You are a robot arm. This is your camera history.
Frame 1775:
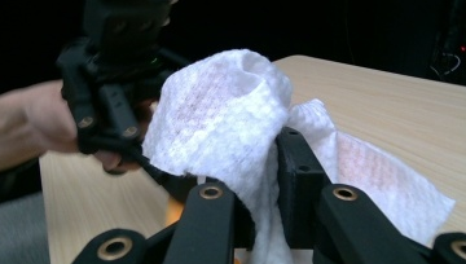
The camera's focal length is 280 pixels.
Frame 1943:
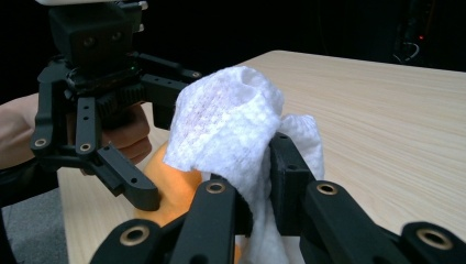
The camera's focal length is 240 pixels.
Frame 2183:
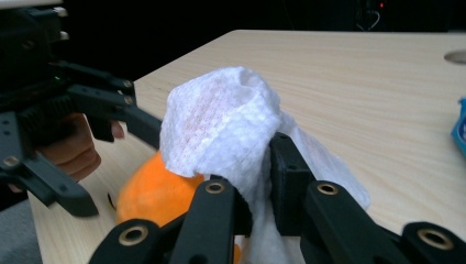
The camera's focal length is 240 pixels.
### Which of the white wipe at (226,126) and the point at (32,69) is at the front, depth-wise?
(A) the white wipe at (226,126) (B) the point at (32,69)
A

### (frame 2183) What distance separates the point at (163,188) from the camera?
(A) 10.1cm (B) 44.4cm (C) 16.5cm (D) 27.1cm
A

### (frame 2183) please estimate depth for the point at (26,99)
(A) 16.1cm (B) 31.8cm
A

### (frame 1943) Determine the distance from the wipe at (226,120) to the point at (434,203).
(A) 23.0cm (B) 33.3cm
A

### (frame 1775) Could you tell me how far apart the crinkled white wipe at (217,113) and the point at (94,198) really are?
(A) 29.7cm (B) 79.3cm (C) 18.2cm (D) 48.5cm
A

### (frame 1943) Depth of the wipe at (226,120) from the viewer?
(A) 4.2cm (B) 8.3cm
B

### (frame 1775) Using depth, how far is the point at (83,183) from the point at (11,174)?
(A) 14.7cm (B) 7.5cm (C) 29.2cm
B

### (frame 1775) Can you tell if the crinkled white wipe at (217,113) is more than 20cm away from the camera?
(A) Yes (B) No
B

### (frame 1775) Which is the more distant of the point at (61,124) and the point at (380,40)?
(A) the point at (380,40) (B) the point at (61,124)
A

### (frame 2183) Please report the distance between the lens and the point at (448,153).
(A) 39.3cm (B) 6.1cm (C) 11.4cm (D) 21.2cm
D

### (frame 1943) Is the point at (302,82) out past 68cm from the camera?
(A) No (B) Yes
A

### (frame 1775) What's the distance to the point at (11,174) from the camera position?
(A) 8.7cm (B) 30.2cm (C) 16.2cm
B

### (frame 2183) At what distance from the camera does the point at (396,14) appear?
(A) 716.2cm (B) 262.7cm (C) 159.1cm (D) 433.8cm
C

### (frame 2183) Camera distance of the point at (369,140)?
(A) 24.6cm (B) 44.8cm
A

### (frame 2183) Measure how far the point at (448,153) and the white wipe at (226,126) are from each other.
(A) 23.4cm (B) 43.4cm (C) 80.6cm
A

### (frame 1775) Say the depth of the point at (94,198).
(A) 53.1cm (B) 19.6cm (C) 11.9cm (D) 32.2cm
D

